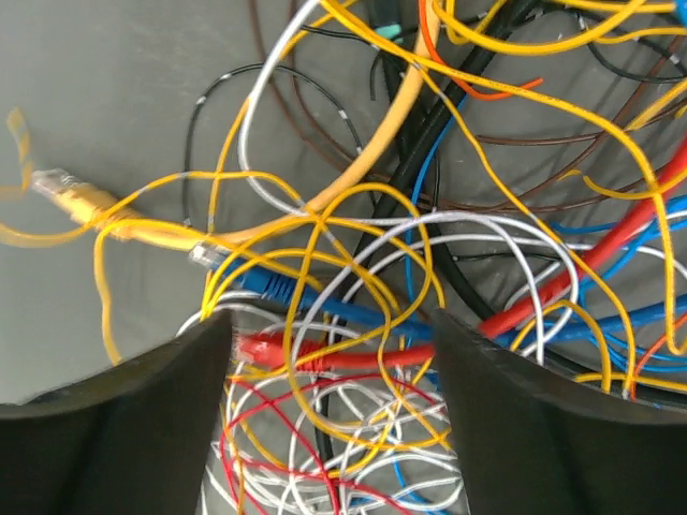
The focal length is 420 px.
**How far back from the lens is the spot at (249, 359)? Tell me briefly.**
Somewhere near 16.5 cm.

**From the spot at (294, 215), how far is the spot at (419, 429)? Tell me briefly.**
About 11.1 cm.

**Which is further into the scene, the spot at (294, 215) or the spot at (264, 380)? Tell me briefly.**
The spot at (264, 380) is more distant.

